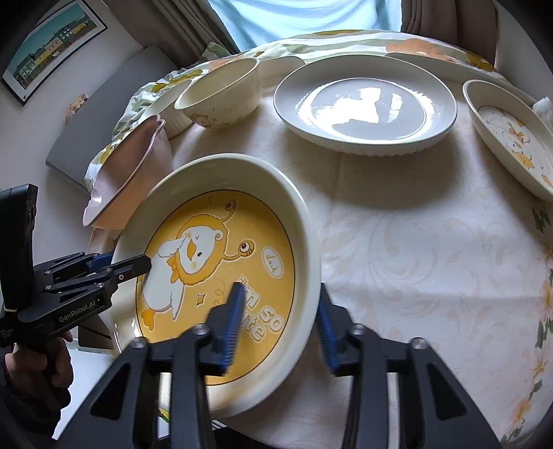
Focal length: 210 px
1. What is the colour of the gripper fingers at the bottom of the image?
Black.
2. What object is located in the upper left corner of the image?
It is a framed picture hanging on the wall.
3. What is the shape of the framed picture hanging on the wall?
Rectangular.
4. Is the point at (208, 67) less than 59 inches from the camera? Answer yes or no.
yes
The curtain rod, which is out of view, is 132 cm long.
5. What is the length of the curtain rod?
The curtain rod is 132 cm long.
